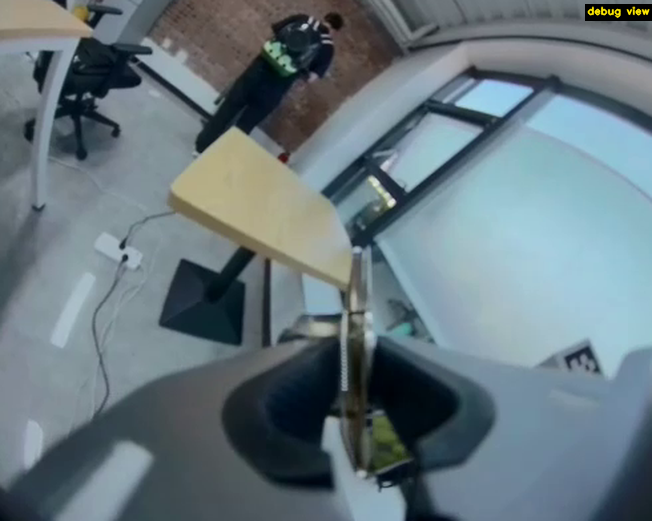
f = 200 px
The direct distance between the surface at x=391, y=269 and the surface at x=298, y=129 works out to 7.9ft.
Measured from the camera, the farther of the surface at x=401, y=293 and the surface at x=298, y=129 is the surface at x=298, y=129.
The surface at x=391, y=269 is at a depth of 3.8ft.
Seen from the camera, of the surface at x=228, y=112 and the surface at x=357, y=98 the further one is the surface at x=357, y=98.
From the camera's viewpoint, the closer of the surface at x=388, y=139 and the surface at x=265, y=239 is the surface at x=265, y=239.
